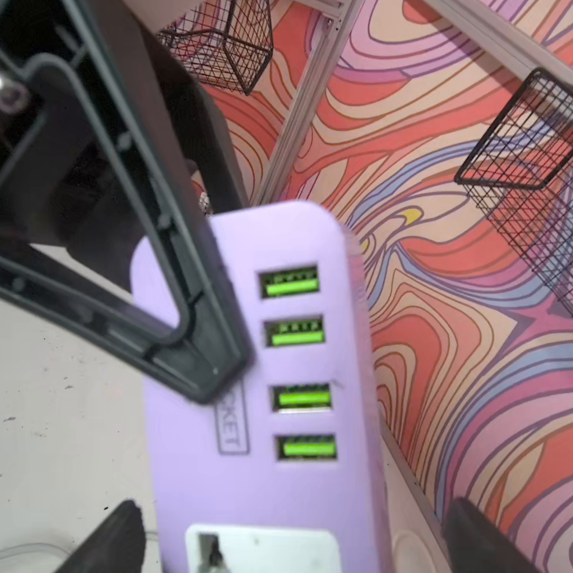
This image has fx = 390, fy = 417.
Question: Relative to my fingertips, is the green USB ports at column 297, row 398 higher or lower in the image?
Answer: higher

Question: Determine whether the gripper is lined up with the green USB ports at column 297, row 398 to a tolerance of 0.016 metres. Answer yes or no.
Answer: no

